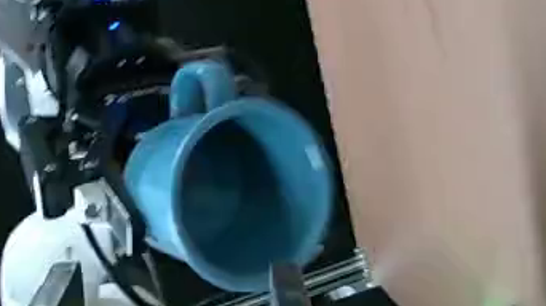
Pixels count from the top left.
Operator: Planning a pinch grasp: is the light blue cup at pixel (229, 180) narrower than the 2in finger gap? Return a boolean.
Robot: false
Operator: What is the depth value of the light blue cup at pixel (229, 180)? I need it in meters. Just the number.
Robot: 0.314
